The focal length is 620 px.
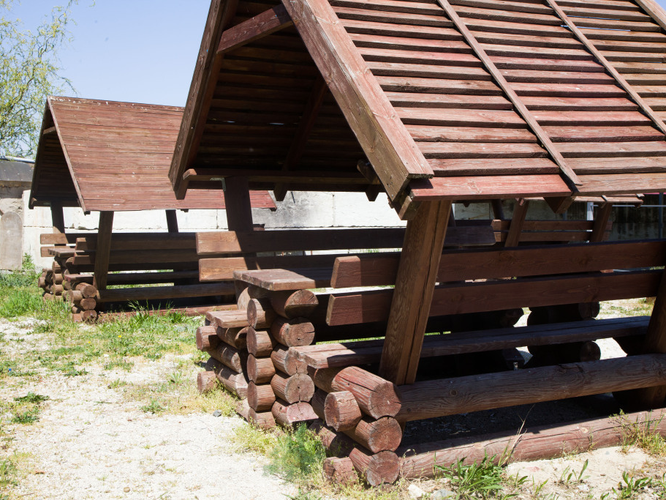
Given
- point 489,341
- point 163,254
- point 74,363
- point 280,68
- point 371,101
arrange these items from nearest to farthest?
point 371,101, point 489,341, point 280,68, point 74,363, point 163,254

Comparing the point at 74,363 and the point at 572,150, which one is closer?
the point at 572,150

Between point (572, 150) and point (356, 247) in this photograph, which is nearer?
point (572, 150)

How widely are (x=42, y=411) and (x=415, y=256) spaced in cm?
394

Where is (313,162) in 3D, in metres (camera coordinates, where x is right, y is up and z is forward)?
(-0.22, 0.99, 6.98)

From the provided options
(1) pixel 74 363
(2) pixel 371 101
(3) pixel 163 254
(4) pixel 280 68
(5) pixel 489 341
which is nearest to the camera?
(2) pixel 371 101

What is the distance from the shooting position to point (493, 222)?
11246 millimetres

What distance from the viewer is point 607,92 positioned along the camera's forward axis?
4.39m

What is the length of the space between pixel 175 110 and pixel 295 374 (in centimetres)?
742

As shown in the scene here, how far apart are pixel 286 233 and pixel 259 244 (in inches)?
11.8

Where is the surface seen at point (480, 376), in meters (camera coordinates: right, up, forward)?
(1.04, -0.89, 4.41)

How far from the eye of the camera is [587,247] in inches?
186

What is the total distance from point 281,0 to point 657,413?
13.9 ft

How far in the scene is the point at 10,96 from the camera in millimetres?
29572

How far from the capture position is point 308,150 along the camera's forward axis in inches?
268

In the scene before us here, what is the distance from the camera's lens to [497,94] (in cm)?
406

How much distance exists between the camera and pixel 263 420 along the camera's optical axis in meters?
5.12

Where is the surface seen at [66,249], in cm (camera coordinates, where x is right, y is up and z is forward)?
(-484, 1, 1118)

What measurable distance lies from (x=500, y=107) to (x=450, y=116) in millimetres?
453

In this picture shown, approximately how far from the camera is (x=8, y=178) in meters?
16.1

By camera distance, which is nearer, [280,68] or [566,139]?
[566,139]

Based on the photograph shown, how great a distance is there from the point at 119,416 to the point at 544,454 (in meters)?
3.59

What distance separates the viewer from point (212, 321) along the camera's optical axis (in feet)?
19.0
